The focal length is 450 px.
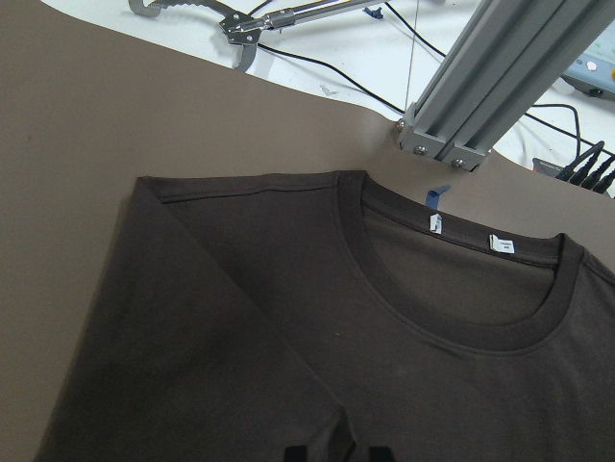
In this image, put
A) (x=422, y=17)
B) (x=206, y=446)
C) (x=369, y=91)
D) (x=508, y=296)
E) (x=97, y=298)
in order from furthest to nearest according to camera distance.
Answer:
(x=422, y=17) > (x=369, y=91) > (x=508, y=296) > (x=97, y=298) > (x=206, y=446)

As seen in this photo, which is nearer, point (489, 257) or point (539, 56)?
point (539, 56)

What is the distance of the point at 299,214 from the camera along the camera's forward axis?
1.016 ft

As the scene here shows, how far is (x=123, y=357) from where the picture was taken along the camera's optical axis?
0.241 metres

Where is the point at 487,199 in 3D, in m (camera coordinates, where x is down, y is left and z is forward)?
(-0.027, -0.143, 0.357)

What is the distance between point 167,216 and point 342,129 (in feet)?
0.503

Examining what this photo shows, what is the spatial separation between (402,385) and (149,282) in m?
0.163

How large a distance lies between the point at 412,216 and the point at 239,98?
15.9cm

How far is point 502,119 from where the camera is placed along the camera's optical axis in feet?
1.033

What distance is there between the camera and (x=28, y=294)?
0.246 m

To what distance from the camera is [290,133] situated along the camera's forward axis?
341mm

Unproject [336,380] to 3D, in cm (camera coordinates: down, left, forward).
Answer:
(8.6, -1.7, 26.3)

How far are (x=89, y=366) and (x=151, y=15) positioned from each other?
416 mm

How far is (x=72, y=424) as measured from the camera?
222 millimetres

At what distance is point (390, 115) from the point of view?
528 millimetres

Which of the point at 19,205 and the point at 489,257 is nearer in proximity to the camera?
the point at 19,205

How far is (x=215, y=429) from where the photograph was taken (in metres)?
0.235

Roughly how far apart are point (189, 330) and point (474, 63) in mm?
239

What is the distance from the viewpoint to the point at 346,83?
1.755ft

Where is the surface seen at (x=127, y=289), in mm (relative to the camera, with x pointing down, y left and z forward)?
(32, 104, 258)

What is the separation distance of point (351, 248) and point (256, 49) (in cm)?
29.8

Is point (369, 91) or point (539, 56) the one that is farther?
point (369, 91)

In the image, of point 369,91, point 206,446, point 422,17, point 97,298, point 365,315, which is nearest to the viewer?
point 206,446
